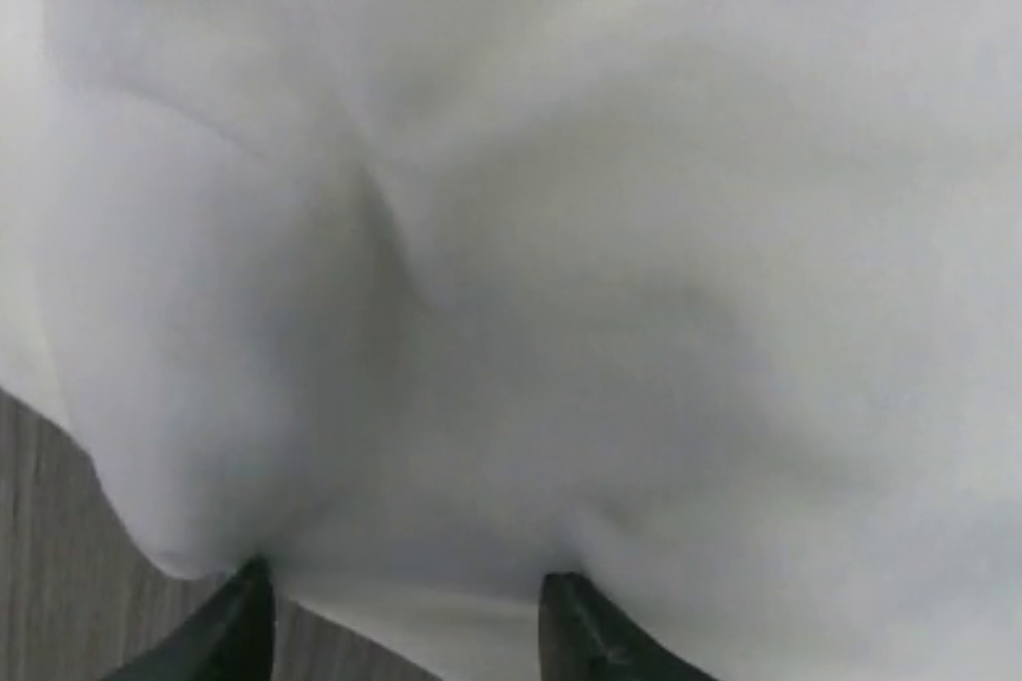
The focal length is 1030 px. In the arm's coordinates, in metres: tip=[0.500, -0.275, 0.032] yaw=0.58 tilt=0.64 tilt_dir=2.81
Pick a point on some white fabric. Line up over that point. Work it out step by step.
White fabric: at (732, 222)
Going straight down, the gripper lands at: (413, 585)
Error right in the image ≈ 0.040 m
Error up in the image ≈ 0.055 m
Image right, in the arm's axes = (cos(yaw), sin(yaw)) = (cos(0.58), sin(0.58)) = (0.836, 0.548)
Image up, in the arm's axes = (-sin(yaw), cos(yaw)) = (-0.548, 0.836)
Move = error right × image right + error up × image up = 0.040 × (0.836, 0.548) + 0.055 × (-0.548, 0.836) = (0.003, 0.068) m
Target = tip + move = (0.500, -0.275) + (0.003, 0.068) = (0.503, -0.207) m
Length of the move = √(0.003² + 0.068²) = 0.068 m
Lined up before moving (within 0.02 m)? 0.068 ≥ 0.02, so no
